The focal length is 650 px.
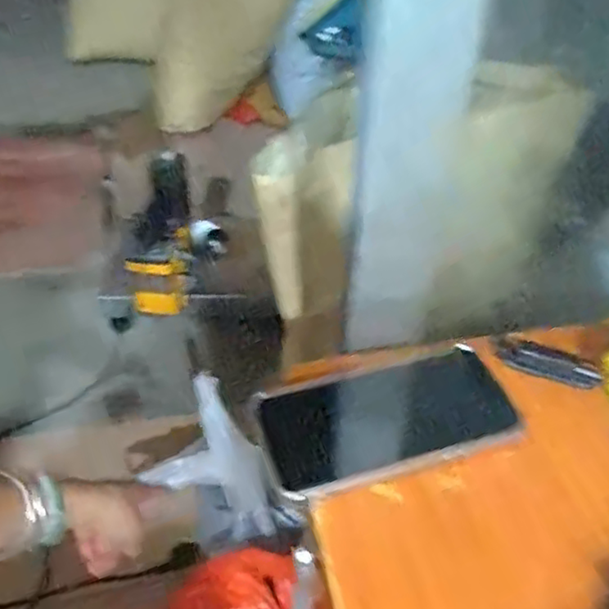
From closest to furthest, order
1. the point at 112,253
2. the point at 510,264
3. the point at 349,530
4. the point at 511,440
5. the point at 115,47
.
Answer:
the point at 349,530 < the point at 511,440 < the point at 510,264 < the point at 112,253 < the point at 115,47

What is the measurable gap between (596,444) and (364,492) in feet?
0.51

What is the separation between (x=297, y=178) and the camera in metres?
0.63

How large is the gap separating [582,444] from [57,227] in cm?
158.6

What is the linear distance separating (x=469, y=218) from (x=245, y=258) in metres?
0.70

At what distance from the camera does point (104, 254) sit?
144.8cm

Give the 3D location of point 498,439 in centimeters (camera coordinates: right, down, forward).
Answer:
(12.2, 8.5, 41.3)

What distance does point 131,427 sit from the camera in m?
1.09

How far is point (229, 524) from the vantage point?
0.95 metres

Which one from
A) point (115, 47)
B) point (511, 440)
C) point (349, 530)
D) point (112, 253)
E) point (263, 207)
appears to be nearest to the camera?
point (349, 530)

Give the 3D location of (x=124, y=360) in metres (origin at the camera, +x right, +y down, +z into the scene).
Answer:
(-0.351, 0.109, 1.267)

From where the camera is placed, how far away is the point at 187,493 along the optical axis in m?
0.97

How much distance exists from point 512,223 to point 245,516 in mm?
559

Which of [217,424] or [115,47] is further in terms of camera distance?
[115,47]

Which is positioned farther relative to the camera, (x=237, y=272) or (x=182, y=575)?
(x=237, y=272)

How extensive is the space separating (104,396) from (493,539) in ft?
3.24

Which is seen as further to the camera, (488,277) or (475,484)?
(488,277)

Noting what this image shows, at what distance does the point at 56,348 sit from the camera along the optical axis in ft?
4.30

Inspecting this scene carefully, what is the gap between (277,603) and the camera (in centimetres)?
81.2

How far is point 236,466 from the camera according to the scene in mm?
972

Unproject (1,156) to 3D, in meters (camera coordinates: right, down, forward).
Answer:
(-0.851, -0.415, 1.821)

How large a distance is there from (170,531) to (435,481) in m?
0.67

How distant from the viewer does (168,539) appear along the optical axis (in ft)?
3.13
